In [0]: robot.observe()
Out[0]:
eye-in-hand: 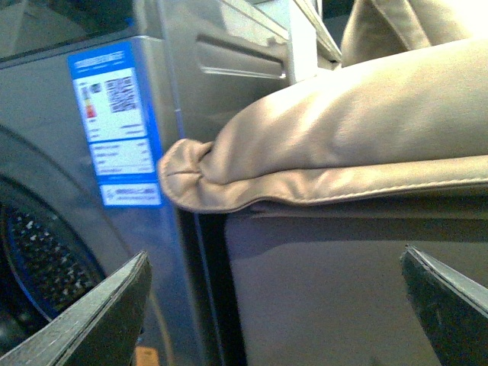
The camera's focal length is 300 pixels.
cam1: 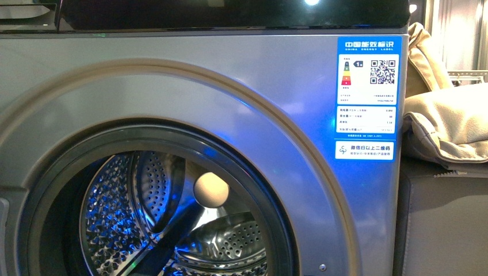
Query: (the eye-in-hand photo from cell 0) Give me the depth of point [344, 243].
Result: About 24.8 cm.
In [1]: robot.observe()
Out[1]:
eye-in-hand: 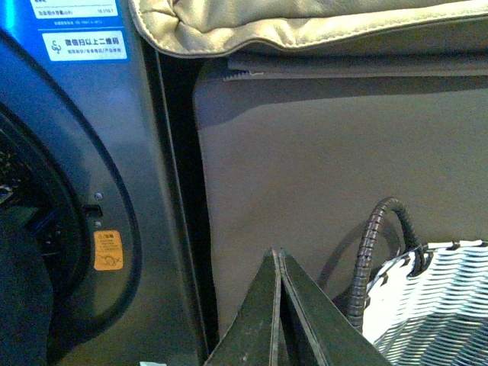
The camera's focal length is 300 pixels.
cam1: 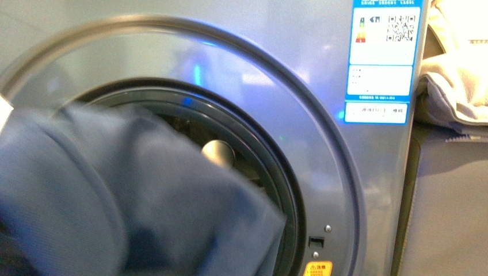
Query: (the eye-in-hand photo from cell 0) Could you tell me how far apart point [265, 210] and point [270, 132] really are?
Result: About 6.7 cm.
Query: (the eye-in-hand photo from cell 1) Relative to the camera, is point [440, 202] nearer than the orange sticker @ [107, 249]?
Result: Yes.
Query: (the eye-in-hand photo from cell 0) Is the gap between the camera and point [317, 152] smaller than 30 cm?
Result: Yes.
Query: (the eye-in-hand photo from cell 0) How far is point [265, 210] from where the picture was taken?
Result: About 26.5 cm.
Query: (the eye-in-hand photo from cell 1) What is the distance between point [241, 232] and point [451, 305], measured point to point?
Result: About 28.4 cm.
